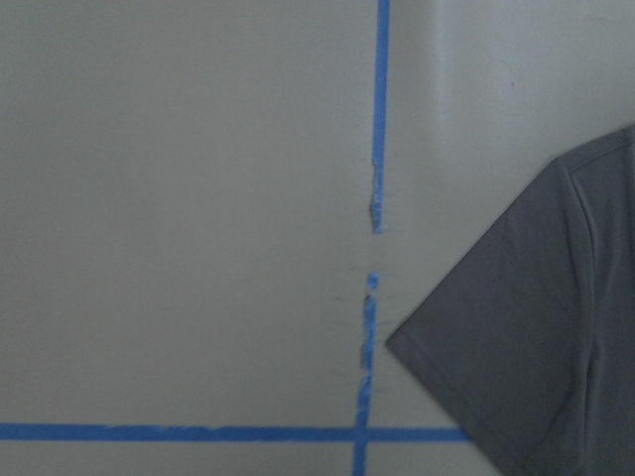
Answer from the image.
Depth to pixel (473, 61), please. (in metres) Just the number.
0.391
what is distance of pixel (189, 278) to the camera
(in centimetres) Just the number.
31.7
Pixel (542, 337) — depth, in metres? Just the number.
0.370
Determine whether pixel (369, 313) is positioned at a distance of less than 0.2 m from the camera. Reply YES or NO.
NO.
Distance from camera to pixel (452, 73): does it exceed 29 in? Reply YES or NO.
NO.
